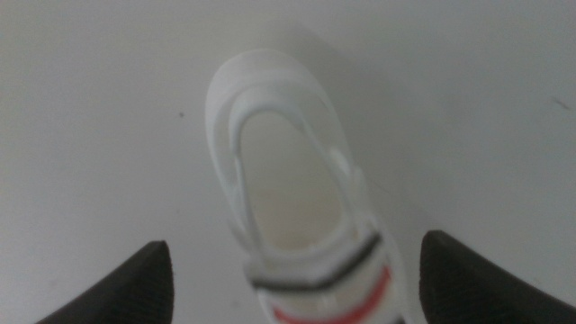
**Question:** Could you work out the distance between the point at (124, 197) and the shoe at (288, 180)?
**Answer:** 6.8 centimeters

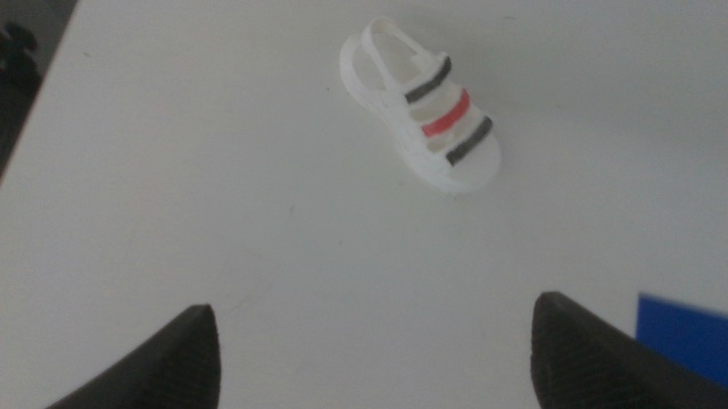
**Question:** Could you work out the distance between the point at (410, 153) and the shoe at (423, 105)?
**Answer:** 3.4 centimeters

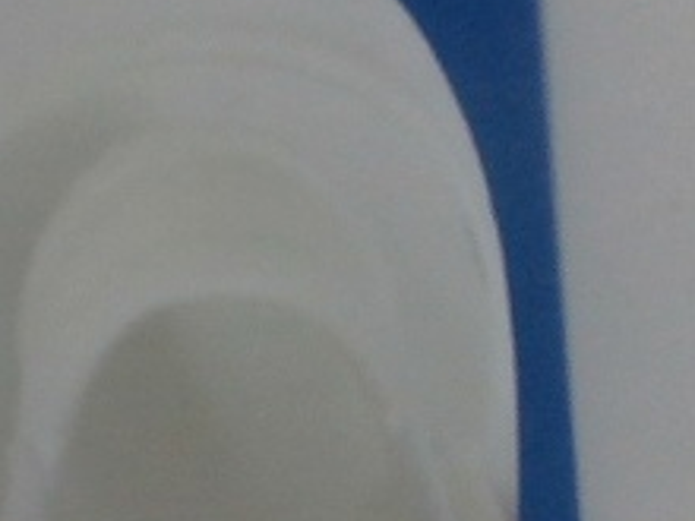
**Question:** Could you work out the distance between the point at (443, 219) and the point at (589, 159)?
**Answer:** 2.1 centimeters

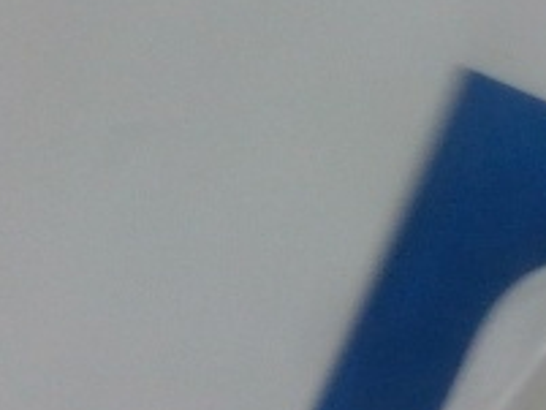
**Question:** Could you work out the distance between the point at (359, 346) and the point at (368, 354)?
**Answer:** 0.3 centimeters

